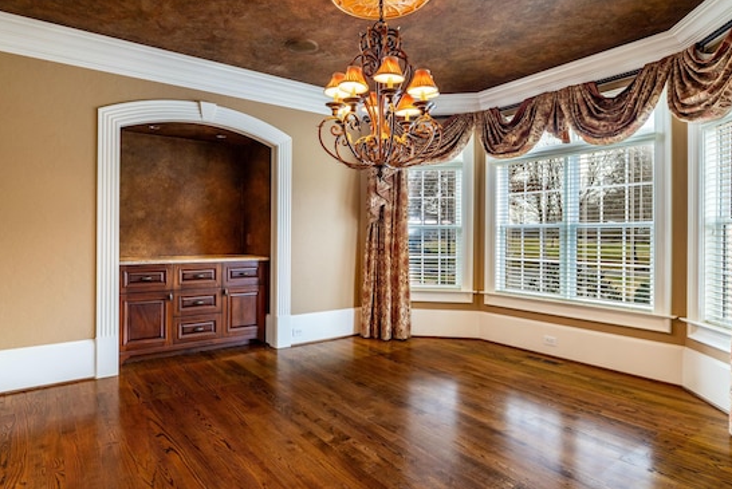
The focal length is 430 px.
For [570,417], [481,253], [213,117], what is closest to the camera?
[570,417]

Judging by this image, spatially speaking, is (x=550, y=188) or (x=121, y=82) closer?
(x=121, y=82)

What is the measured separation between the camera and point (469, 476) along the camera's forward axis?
2.32 meters

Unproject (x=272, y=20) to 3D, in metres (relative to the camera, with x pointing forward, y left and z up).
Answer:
(3.30, 0.72, 1.73)

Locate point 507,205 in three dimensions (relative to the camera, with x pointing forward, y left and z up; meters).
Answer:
(5.07, -1.65, 0.46)

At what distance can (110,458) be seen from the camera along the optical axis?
95.0 inches

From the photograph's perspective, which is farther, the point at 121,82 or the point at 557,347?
the point at 557,347

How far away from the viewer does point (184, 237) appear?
5.55m

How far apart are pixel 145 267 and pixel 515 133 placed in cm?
406

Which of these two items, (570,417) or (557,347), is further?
(557,347)

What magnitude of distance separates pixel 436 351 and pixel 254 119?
10.4 ft

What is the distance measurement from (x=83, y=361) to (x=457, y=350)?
11.9ft

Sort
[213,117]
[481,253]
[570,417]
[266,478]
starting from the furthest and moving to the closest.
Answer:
1. [481,253]
2. [213,117]
3. [570,417]
4. [266,478]

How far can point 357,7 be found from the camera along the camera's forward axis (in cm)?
297

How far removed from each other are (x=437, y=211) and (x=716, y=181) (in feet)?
8.85

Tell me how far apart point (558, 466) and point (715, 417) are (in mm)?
1544

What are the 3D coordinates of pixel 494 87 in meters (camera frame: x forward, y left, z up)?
(4.89, -1.44, 1.77)

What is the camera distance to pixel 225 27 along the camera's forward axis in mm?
3406

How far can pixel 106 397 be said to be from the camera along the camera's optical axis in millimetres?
3318

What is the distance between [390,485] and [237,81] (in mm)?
3903

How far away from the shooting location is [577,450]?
260 centimetres

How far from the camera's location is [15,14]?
317 cm

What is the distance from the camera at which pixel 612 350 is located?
414 centimetres
